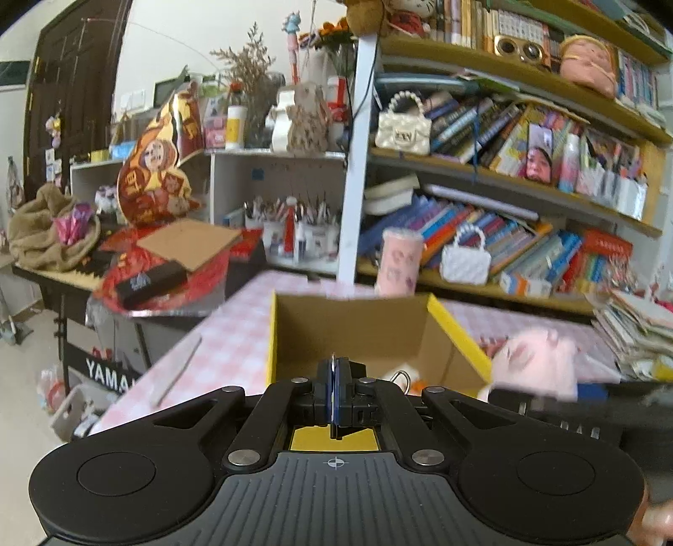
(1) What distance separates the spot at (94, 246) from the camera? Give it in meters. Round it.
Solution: Maybe 0.75 meters.
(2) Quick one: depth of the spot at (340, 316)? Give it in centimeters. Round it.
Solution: 46 centimeters from the camera.
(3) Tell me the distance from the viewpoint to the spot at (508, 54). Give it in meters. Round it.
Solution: 0.52 meters, roughly.
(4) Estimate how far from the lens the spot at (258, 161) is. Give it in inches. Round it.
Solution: The camera is 40 inches from the spot at (258, 161).
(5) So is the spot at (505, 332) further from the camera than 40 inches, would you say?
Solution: no
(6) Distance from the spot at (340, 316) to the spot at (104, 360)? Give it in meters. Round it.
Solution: It comes to 0.99 meters.
